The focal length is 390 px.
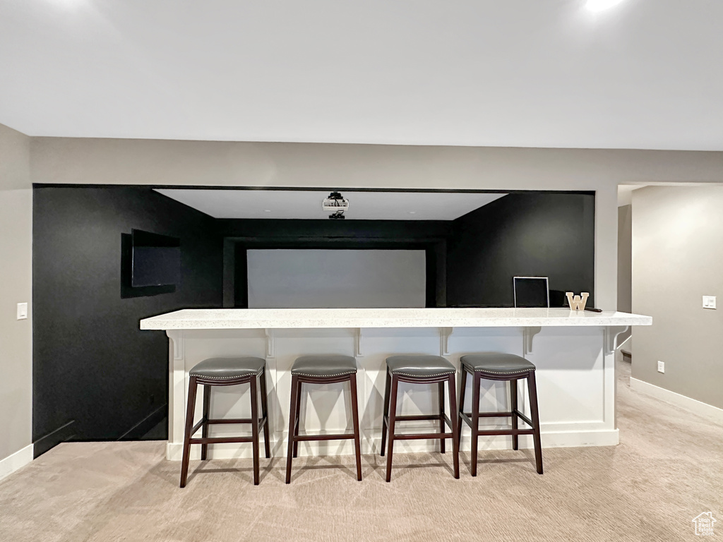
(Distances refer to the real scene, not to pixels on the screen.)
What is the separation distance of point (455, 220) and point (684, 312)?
3.07m

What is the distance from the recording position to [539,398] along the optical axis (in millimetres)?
2887

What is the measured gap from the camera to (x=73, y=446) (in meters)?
2.88

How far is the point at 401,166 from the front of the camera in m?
2.90

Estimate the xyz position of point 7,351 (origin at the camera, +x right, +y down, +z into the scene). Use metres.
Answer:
(-2.27, 0.52, 2.49)

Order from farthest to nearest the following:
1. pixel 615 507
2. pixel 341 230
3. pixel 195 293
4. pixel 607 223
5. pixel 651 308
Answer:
1. pixel 341 230
2. pixel 195 293
3. pixel 651 308
4. pixel 607 223
5. pixel 615 507

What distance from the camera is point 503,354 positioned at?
2686 millimetres

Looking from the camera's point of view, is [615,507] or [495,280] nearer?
[615,507]

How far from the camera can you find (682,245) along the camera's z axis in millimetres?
3664

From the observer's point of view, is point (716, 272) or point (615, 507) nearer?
point (615, 507)

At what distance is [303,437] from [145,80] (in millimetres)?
2127

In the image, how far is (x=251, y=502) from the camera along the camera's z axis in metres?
2.17

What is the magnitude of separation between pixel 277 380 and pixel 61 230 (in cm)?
202

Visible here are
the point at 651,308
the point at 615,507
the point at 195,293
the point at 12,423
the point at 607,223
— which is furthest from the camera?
the point at 195,293

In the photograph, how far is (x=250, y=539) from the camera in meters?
1.89

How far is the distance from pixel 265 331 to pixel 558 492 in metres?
2.04

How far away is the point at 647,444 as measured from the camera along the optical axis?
289 centimetres

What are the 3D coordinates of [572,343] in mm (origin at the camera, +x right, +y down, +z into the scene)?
(1582, 542, 2906)

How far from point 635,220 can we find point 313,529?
4.33 metres

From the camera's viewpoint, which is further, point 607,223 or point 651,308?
point 651,308

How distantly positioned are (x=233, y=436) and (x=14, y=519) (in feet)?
3.77

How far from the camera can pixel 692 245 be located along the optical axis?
3564 millimetres

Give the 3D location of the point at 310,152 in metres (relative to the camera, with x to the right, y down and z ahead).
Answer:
(-0.38, -0.87, 2.85)
